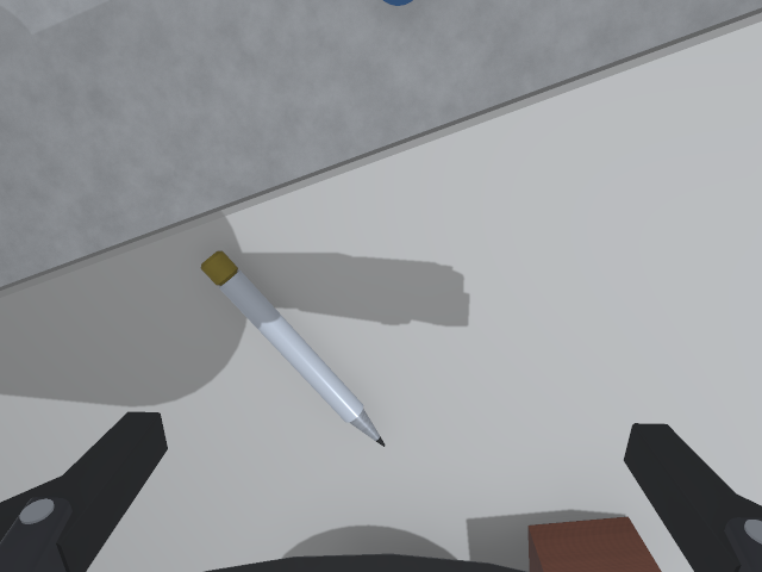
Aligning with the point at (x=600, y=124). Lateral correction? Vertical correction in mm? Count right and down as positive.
(58, -64)
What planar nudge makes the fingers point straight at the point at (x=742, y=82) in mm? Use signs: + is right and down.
(94, -75)
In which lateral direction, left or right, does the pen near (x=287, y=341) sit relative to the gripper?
left
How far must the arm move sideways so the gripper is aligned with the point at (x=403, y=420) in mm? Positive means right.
4
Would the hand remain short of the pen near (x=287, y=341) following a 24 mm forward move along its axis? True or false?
true
